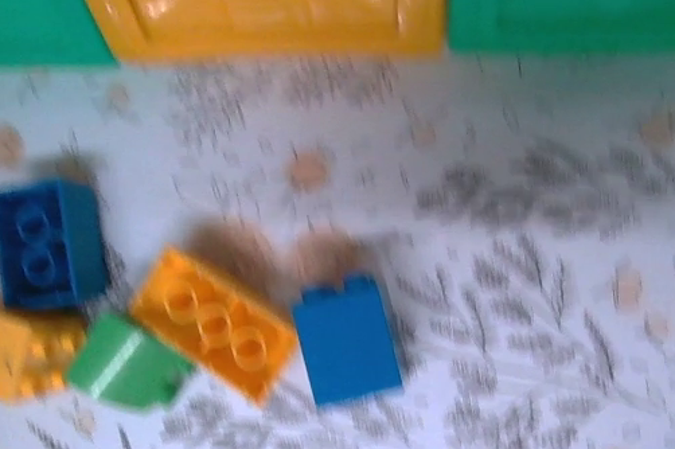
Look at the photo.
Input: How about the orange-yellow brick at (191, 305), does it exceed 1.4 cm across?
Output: yes
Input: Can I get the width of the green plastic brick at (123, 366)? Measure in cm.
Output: The real-world width of the green plastic brick at (123, 366) is close to 4.0 cm.
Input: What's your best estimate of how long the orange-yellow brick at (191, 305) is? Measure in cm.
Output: The longest side of the orange-yellow brick at (191, 305) is approximately 6.3 cm.
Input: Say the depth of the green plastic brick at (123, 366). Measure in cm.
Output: From the lens, the green plastic brick at (123, 366) is about 19.6 cm away.
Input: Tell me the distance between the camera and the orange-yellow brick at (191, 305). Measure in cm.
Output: The orange-yellow brick at (191, 305) lies at roughly 20.2 cm from the camera.
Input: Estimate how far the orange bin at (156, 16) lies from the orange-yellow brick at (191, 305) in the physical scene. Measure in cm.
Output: distance from the orange-yellow brick at (191, 305) to the orange bin at (156, 16) is roughly 10.3 cm
